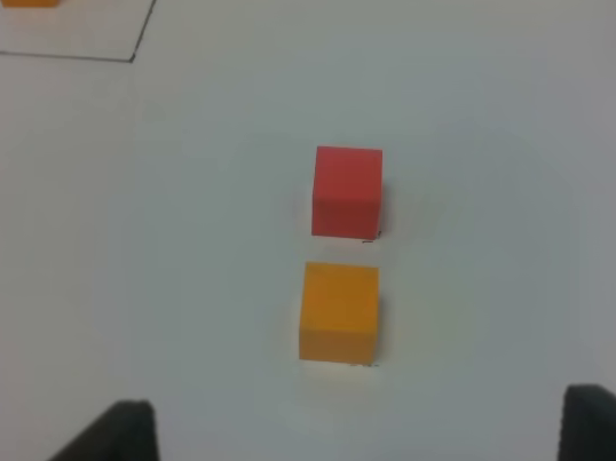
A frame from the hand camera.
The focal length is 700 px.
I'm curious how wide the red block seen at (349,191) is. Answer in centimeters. About 4.0 centimeters.
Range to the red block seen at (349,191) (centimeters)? About 41.0 centimeters.
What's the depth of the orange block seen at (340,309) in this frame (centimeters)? About 36.7 centimeters.
